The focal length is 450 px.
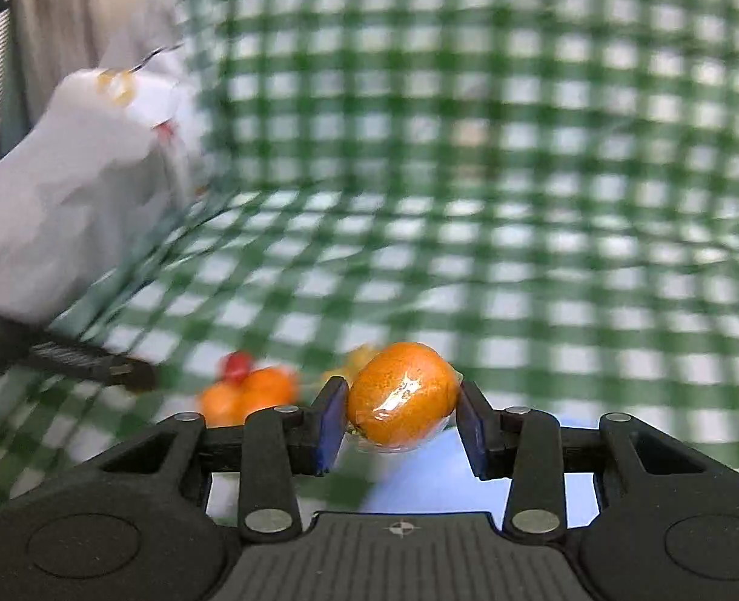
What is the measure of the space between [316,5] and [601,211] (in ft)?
1.477

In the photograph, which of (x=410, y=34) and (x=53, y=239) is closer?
(x=53, y=239)

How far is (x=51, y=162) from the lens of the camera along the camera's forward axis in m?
0.386

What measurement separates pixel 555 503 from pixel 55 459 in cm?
37.8

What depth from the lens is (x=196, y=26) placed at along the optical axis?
0.507 metres

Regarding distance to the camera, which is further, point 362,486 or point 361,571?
point 362,486

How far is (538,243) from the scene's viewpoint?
1.544ft

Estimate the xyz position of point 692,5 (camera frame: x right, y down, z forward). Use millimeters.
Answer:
(385, -357, 354)

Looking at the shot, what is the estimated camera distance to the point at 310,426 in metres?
0.101

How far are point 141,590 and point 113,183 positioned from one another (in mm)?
499

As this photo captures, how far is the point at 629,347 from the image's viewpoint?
0.348 meters

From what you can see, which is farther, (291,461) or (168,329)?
(168,329)

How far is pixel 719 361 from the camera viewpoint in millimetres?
317

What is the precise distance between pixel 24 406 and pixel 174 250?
0.267m

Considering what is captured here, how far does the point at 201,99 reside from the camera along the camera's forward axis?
0.538 metres

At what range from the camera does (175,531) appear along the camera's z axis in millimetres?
53

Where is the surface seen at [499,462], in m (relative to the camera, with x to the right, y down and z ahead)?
(0.028, 0.036, 0.094)

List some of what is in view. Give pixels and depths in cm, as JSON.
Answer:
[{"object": "orange", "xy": [403, 392], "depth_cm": 13.2}]
